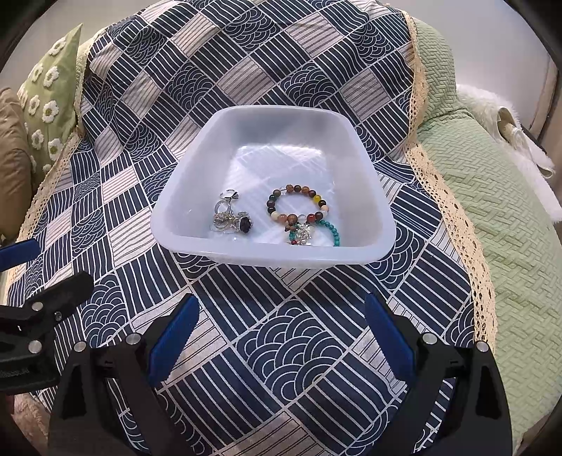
Say which is more distant from the camera: the point at (213, 122) or the navy-and-cream patchwork cloth @ (288, 351).
(a) the navy-and-cream patchwork cloth @ (288, 351) (b) the point at (213, 122)
b
Is the point at (320, 280) nearer than 0.5 metres to the camera or not?
(a) Yes (b) No
a
The point at (406, 112) is how far from the camera?
(a) 1.158 metres (b) 0.717 metres (c) 0.444 metres (d) 0.275 metres
d
how far away is the point at (268, 96) from the camera in this shot
(a) 0.634 metres (b) 0.308 metres
b
What's the distance from my viewpoint to the point at (248, 302)?
(a) 0.071 metres (b) 0.116 metres (c) 0.043 metres (d) 0.190 metres
d
Judging from the image, how far is the navy-and-cream patchwork cloth @ (288, 351) from the point at (160, 257)?
(a) 0.071 metres (b) 0.047 metres (c) 0.164 metres (d) 0.108 metres
c
